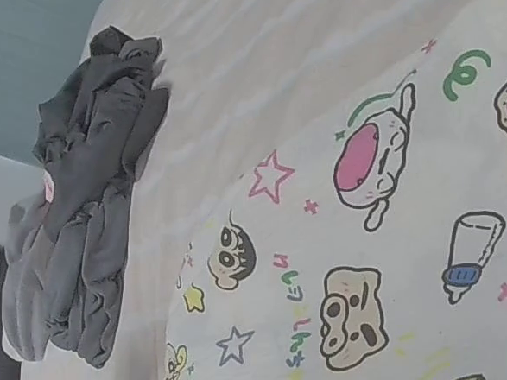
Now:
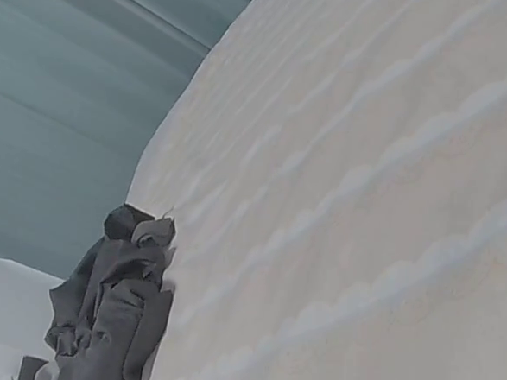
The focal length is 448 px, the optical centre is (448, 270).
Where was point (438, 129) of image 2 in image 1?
out of view
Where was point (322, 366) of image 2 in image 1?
[346, 68]
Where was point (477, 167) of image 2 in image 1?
out of view
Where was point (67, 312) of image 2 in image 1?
[56, 124]
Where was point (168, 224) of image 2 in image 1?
[154, 42]
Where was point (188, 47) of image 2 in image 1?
out of view
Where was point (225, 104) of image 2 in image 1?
out of view
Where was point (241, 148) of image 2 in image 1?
out of view
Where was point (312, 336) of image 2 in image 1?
[335, 54]
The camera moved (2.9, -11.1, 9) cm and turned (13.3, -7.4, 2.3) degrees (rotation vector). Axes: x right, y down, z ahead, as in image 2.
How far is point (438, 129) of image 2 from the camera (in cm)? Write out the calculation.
Same point in image 1: out of view, so can't triangulate
Depth: about 22.5 cm
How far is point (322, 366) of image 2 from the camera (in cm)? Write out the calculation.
Same point in image 1: (346, 68)
Lens distortion: too large to triangulate
Depth: about 21.7 cm
